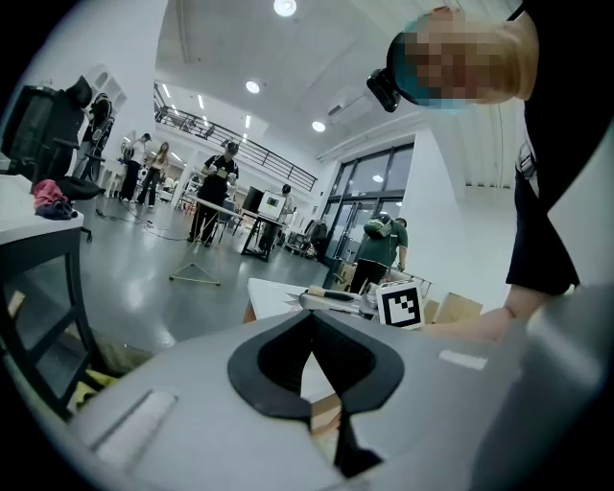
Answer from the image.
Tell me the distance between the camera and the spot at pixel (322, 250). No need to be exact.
The estimated depth of the spot at pixel (322, 250) from the camera is 5.2 m.
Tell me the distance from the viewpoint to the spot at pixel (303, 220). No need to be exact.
The spot at pixel (303, 220) has a depth from the camera of 6.2 m.
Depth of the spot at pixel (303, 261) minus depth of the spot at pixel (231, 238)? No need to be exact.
Relative to the camera, the spot at pixel (303, 261) is deeper than the spot at pixel (231, 238) by 0.9 m.
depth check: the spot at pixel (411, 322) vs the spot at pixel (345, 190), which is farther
Ranking the spot at pixel (411, 322) and the spot at pixel (345, 190) by depth, the farther comes out as the spot at pixel (345, 190).
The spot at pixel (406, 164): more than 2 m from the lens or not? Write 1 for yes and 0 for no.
1
